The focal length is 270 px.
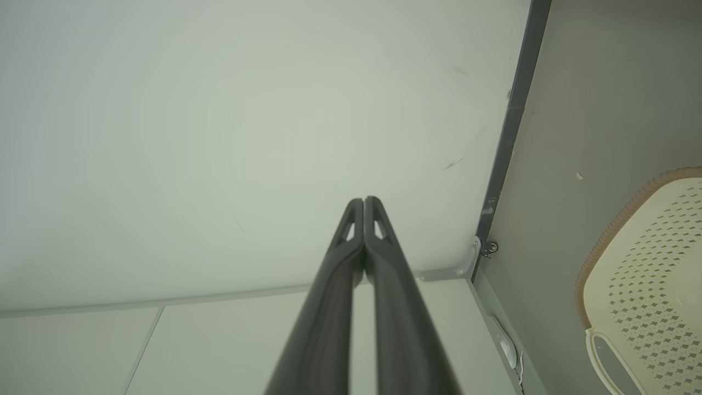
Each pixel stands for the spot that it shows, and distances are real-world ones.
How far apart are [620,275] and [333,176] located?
0.619m

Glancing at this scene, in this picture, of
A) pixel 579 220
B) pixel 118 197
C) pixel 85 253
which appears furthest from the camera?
pixel 85 253

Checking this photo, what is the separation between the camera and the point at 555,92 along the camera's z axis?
584 mm

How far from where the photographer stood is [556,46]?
0.560m

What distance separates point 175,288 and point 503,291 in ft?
3.918

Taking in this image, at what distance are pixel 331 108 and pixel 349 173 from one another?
0.195m

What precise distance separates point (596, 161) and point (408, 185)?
434mm

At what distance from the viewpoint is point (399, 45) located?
0.584 m

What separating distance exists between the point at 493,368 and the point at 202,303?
1008mm

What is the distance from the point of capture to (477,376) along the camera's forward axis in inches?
30.33

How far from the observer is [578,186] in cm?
55.3

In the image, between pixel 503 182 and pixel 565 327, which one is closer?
pixel 565 327

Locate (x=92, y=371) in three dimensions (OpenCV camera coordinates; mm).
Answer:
(-833, 569, 813)

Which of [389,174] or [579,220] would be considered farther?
[389,174]

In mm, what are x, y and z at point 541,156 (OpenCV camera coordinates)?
(465, -94, 655)

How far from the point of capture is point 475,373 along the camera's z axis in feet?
2.551

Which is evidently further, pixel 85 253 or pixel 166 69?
pixel 85 253

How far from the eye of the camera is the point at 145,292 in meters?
1.015

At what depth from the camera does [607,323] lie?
0.381 meters

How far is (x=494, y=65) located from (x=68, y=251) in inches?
54.49

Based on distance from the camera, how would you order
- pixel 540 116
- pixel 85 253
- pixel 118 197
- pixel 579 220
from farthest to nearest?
pixel 85 253, pixel 118 197, pixel 540 116, pixel 579 220

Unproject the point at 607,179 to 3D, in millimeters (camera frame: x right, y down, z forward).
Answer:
(474, -30, 484)

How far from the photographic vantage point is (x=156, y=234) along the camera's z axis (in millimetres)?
840
